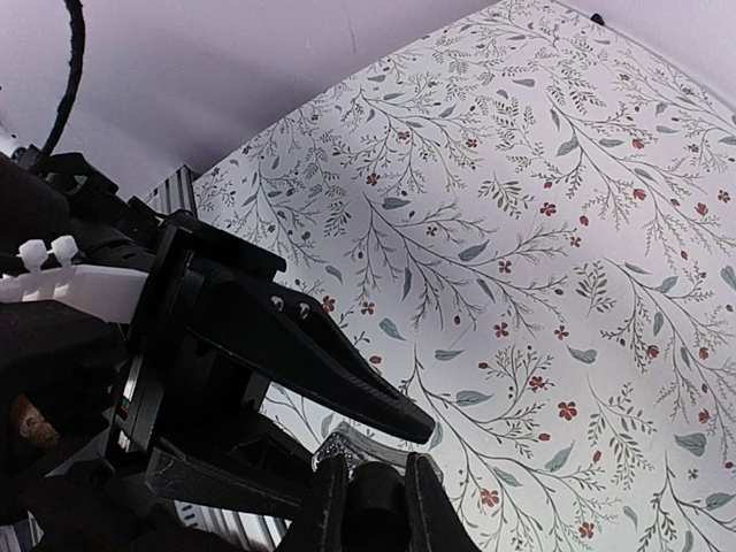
What distance separates the spot at column 189, row 514 from the camera?
=> 0.349 m
Which of these is closer to the viewer: the spot at column 564, row 70 or the spot at column 622, row 304?
=> the spot at column 622, row 304
What's the as-the-crow-flies distance from the spot at column 535, row 160 to the spot at column 622, row 304?
=> 0.185 m
